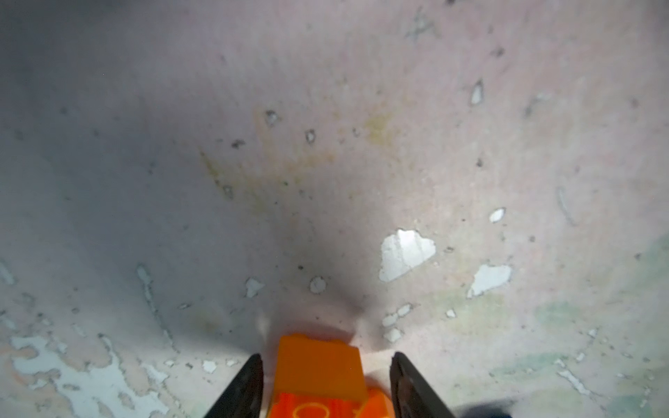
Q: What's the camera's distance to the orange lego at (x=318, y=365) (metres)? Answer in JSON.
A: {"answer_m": 0.084}
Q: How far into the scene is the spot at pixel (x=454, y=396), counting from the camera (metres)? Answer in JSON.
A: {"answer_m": 0.119}
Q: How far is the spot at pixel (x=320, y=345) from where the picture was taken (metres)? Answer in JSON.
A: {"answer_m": 0.091}
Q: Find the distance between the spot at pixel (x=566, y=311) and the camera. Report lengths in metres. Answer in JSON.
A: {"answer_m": 0.096}
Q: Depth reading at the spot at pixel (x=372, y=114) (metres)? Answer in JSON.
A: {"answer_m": 0.060}
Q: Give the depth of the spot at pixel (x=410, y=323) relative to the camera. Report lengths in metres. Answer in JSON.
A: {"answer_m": 0.093}
